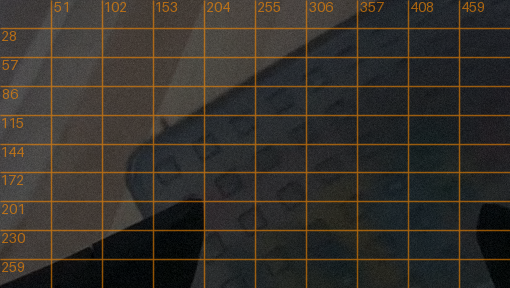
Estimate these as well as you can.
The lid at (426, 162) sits 0.138m from the camera.
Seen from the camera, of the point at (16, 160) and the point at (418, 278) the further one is the point at (16, 160).
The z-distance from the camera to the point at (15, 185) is 0.234m.
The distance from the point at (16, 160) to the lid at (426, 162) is 0.217m.
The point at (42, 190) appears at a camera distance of 0.231m.
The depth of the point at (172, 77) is 0.238m.
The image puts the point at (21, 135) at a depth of 0.242m.
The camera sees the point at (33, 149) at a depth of 0.239m.
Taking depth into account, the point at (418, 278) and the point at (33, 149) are 0.214m apart.
